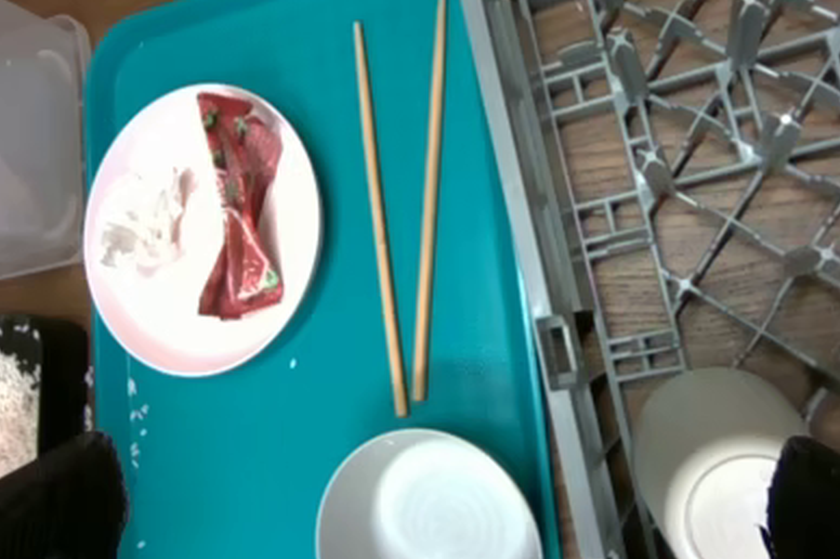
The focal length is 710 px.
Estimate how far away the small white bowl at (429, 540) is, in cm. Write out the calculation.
Physical span ~ 11.2 cm
Edges: (319, 518), (533, 518)
Apparent span = 533 - 319 = 214 px
Distance = focal length * physical span / apparent span = 710 * 11.2 / 214 = 37.2 cm
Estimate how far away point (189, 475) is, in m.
0.451
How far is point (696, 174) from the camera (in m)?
0.351
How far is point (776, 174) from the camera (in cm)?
34.4
